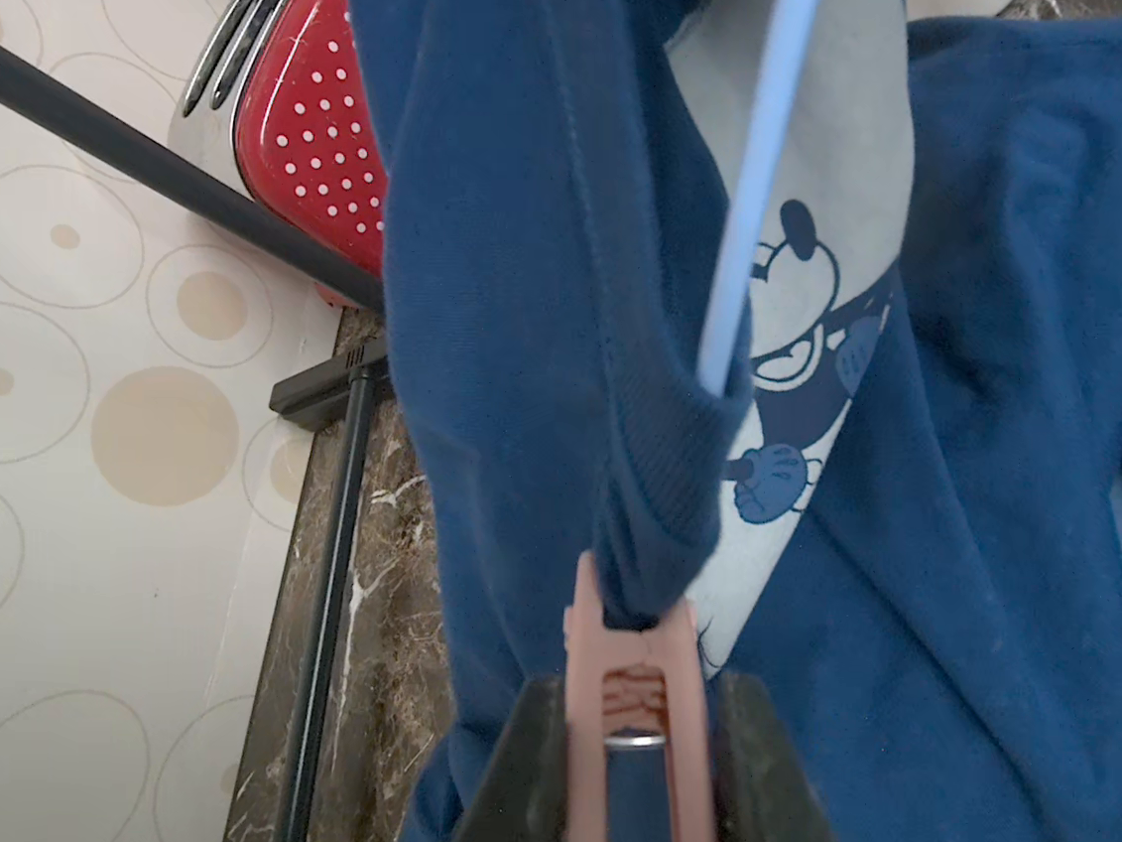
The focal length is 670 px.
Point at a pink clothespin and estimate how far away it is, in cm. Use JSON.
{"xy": [633, 675], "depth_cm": 9.0}
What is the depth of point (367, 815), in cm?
40.1
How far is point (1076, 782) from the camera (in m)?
0.166
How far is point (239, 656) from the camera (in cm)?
53.2
